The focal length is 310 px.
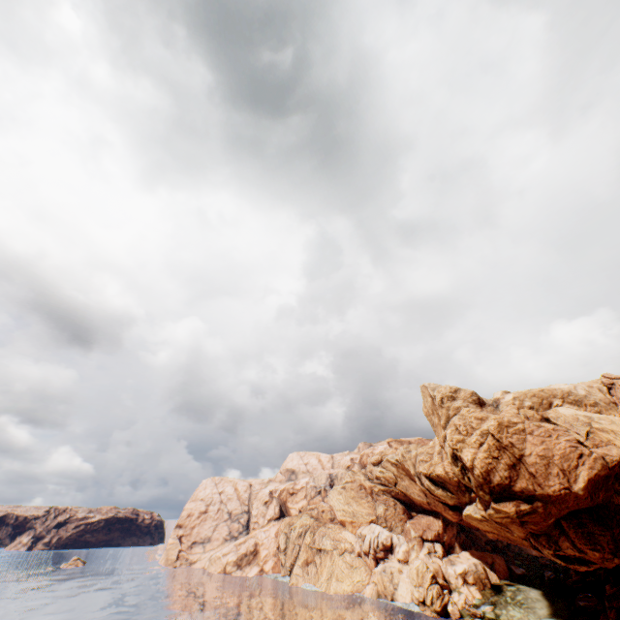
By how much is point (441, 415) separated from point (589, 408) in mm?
27394

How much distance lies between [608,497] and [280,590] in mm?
73723

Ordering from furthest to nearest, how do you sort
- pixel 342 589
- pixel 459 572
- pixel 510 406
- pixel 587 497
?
pixel 342 589
pixel 459 572
pixel 510 406
pixel 587 497

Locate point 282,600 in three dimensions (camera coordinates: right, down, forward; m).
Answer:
(-6.22, 65.40, 69.88)

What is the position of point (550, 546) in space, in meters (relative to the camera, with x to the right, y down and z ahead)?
(41.33, 40.66, 53.22)

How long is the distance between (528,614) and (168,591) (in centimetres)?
7807

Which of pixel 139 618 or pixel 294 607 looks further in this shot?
pixel 294 607

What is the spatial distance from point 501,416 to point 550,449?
384 inches

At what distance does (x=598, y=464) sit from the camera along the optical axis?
155ft

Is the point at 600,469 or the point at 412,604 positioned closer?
the point at 600,469

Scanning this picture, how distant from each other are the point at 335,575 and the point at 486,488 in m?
51.9

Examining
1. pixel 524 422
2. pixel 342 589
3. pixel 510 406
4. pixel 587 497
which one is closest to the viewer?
pixel 587 497

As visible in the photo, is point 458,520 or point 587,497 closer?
point 587,497

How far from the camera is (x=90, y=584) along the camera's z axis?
78625mm

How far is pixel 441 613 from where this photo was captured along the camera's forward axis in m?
61.5

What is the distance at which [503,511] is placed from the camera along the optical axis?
51.2m

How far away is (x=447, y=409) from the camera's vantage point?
66.4 m

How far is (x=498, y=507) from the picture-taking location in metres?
51.6

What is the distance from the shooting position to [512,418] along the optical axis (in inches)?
2175

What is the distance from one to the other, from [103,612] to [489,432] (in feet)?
263

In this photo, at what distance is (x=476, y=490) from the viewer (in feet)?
183

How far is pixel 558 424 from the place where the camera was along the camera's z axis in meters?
55.1

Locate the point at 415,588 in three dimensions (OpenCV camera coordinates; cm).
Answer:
(2259, 5986, 6662)
